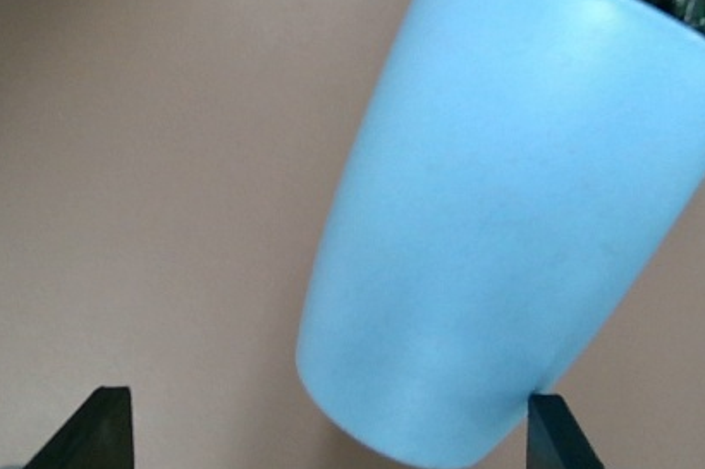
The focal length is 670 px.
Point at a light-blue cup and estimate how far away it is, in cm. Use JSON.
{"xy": [549, 117], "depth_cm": 12.6}
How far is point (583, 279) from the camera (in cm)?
13.7
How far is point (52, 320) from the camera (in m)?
0.48
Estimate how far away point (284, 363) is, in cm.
51.4
